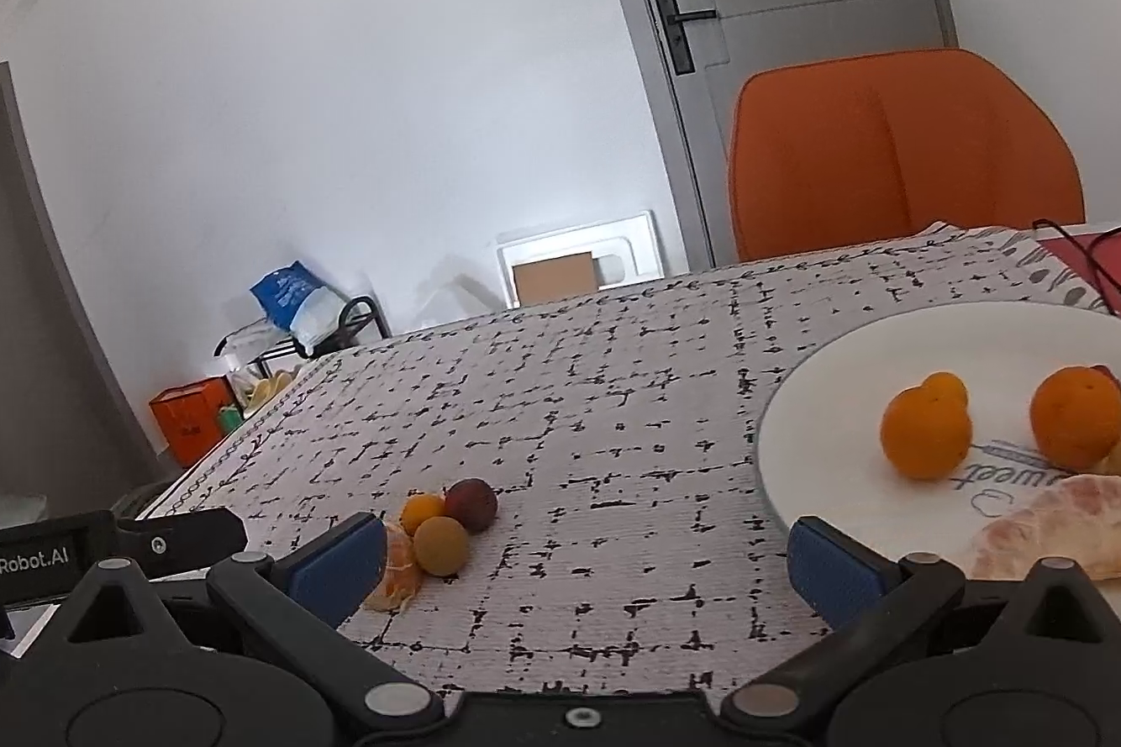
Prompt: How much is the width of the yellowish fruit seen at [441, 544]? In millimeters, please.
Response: 26 millimeters

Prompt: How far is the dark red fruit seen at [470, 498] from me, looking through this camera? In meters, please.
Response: 0.280 meters

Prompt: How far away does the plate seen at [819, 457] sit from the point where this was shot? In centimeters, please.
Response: 23.0 centimeters

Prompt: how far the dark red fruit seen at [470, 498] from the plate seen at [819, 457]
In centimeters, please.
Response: 15.4 centimeters

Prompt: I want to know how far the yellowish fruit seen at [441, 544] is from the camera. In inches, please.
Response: 10.2 inches

